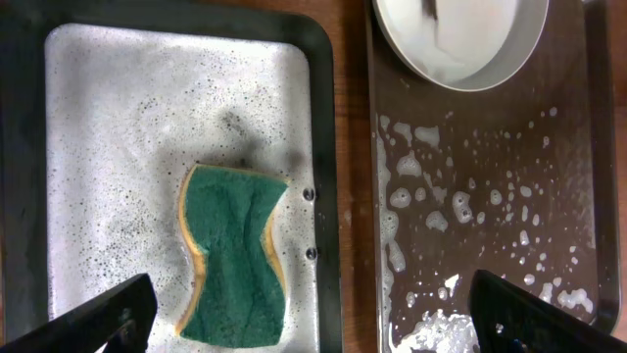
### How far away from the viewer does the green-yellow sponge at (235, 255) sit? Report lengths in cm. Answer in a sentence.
Relative to the camera, the green-yellow sponge at (235, 255) sits at a depth of 21.3 centimetres.

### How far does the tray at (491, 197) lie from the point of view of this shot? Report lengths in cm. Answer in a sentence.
The distance between the lens and the tray at (491, 197) is 31.3 centimetres.

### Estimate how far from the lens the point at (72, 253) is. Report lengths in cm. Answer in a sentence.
The distance between the camera and the point at (72, 253) comes out to 20.2 centimetres.

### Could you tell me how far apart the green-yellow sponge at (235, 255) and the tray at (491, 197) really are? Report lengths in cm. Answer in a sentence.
The direct distance between the green-yellow sponge at (235, 255) and the tray at (491, 197) works out to 25.0 centimetres.

